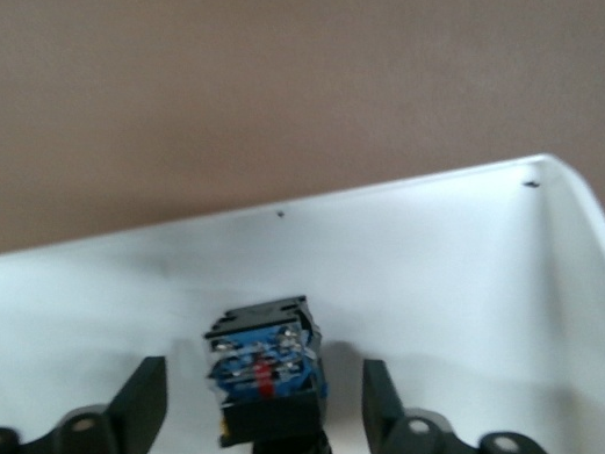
Query: Depth estimate for the button seen at <265, 368>, please. Use meters. Round it.
Result: 0.16 m.
Query: What depth would a depth sensor at the camera report for the spot at pixel <589, 352>, in meters? Round it.
Result: 0.16 m.
Query: How far does the spot at pixel <530, 409> lie from the point of view of this shot, in meters? Round it.
Result: 0.18 m.
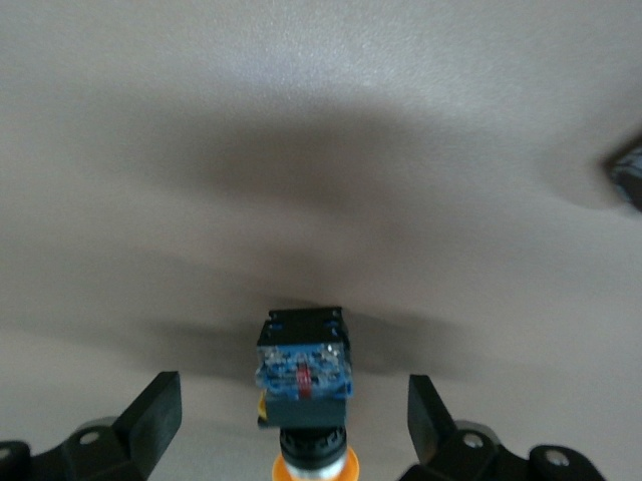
Query: Depth estimate for the yellow button seen at <305, 385>, please. Use meters. Round it.
Result: 0.15 m.
Query: What depth would a depth sensor at the camera report for the spot at pixel <300, 160>, in meters? Round it.
Result: 0.15 m.
Query: How far does the spot at pixel <92, 84> lie from the point of view of this shot, in meters? Round it.
Result: 0.14 m.
